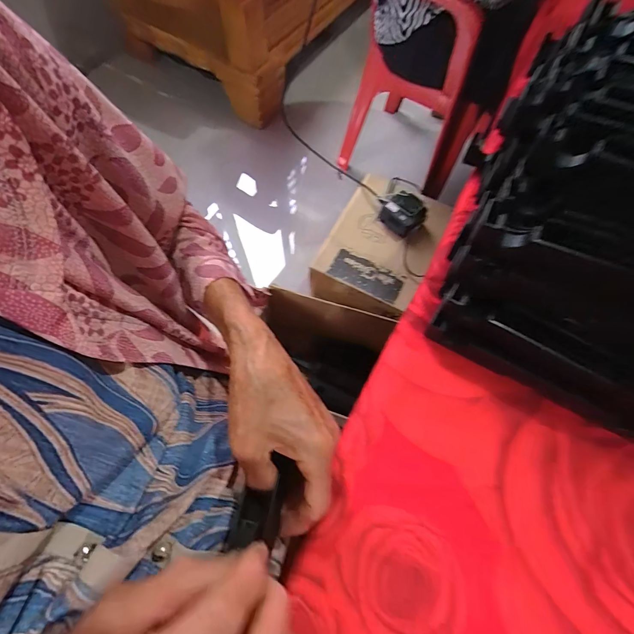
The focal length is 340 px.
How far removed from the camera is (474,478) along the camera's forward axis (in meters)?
0.279

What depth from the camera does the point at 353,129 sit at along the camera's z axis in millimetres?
1180

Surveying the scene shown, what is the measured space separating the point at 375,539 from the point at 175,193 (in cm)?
30.6

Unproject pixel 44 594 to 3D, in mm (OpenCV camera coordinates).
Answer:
(-144, 146, 178)

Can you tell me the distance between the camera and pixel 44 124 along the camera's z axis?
14.8 cm

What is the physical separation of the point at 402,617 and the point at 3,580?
232 mm

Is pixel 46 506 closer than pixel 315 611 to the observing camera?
Yes

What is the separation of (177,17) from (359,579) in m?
1.384

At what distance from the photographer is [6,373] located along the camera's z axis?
5.61 inches

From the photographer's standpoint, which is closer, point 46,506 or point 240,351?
point 46,506

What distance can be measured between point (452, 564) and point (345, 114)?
1.339 meters

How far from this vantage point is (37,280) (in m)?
0.143

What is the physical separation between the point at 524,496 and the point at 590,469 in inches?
2.39

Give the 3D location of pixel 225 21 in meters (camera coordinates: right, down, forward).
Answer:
(-0.242, -0.783, 0.894)

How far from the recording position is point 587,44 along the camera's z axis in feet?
0.973

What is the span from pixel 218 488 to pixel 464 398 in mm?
219

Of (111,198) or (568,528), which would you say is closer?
(111,198)

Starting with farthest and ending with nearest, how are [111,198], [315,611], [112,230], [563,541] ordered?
[563,541] > [315,611] > [112,230] > [111,198]

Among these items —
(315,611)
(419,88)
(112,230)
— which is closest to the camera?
(112,230)

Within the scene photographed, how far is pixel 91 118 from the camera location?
0.591 feet

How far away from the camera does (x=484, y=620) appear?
0.234 m

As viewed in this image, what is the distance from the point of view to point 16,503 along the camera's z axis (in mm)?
153

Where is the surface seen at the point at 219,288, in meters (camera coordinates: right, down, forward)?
(-0.081, -0.024, 0.279)
